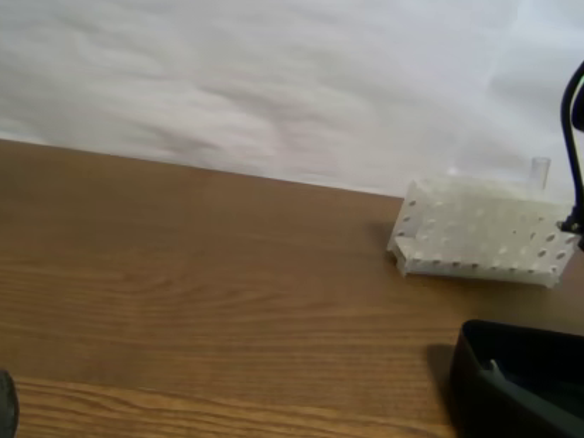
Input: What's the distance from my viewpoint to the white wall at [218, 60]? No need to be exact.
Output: Around 57 cm
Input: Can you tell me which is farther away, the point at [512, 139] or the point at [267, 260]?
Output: The point at [512, 139]
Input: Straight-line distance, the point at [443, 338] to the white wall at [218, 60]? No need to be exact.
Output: Around 41 cm
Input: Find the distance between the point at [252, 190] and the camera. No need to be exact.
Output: Around 60 cm
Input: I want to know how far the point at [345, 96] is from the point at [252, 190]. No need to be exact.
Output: Around 17 cm
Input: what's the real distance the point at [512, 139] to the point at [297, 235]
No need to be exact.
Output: Around 33 cm
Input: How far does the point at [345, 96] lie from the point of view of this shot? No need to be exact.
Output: Around 60 cm
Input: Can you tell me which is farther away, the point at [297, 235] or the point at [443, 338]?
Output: The point at [297, 235]
